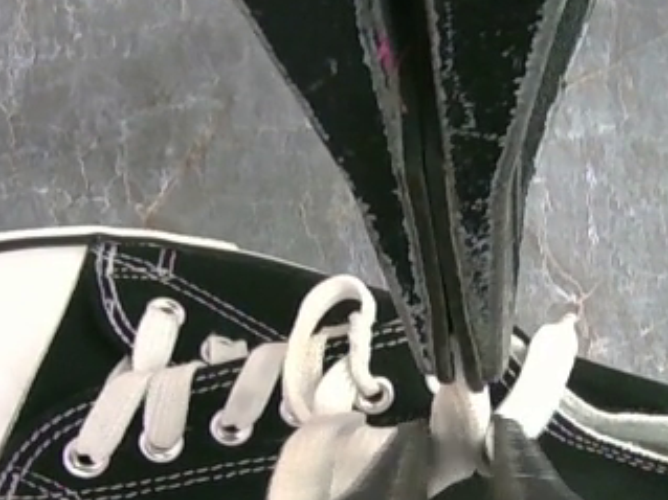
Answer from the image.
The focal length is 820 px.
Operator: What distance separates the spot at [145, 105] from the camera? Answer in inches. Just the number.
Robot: 11.2
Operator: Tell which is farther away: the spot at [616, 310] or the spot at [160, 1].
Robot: spot at [160, 1]
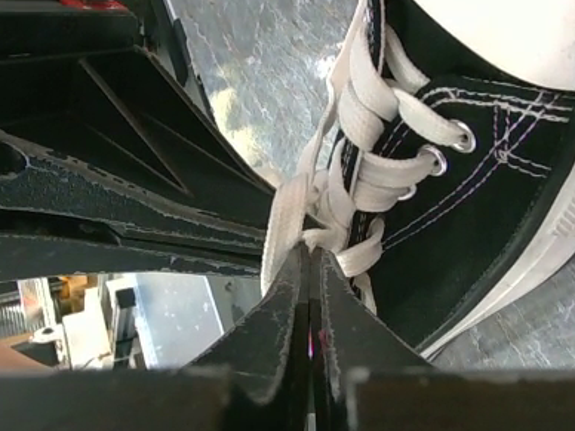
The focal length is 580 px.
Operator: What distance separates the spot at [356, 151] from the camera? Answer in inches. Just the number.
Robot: 6.0
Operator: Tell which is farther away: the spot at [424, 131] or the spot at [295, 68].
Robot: spot at [295, 68]
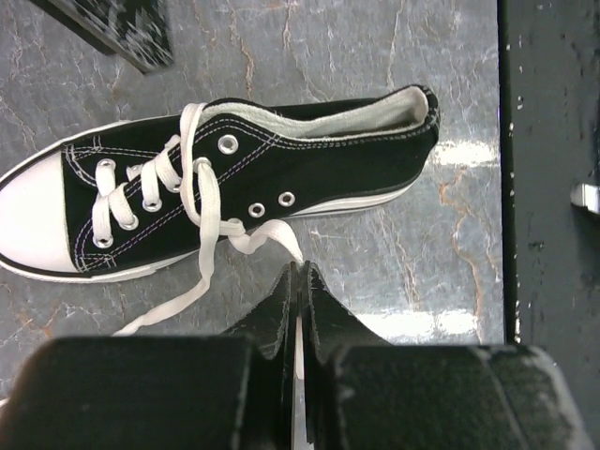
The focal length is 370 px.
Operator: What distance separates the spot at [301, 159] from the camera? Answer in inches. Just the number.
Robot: 7.4
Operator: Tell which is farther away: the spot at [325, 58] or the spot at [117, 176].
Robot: spot at [325, 58]
